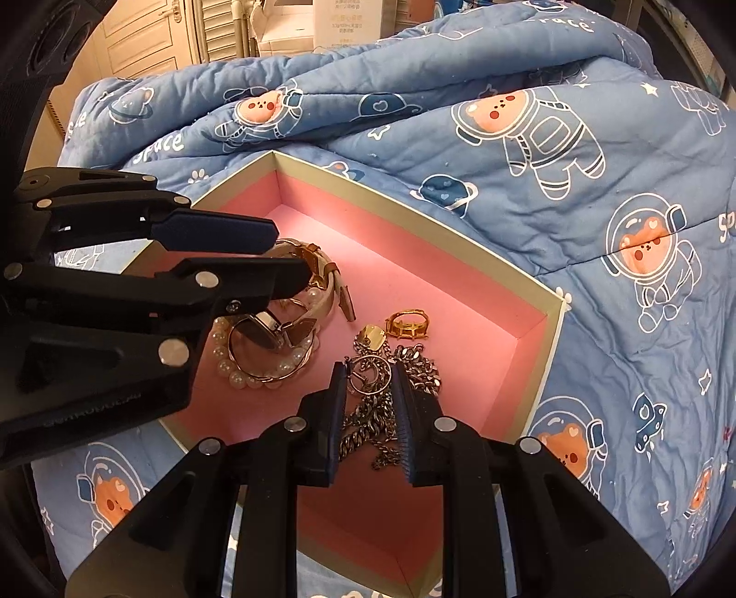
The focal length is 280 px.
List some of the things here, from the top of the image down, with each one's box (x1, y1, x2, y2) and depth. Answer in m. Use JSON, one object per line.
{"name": "pink open box", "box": [167, 152, 565, 598], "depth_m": 0.159}
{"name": "gold ring", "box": [385, 309, 430, 339], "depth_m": 0.152}
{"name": "pearl bracelet", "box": [211, 317, 319, 389], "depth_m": 0.133}
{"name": "silver chain necklace", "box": [339, 325, 441, 471], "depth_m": 0.127}

